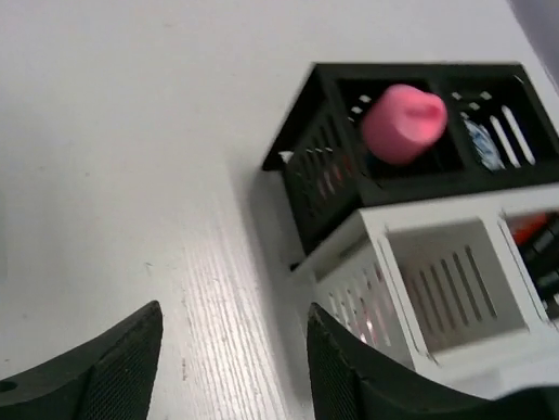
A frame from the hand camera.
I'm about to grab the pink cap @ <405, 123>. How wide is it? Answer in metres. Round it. Somewhere near 0.04 m.
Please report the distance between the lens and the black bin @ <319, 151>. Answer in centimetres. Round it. Around 31 cm.
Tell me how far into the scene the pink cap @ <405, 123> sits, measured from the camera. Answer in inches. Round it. That's 10 in.
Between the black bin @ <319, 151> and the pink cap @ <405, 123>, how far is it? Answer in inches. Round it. Around 3 in, point to point.
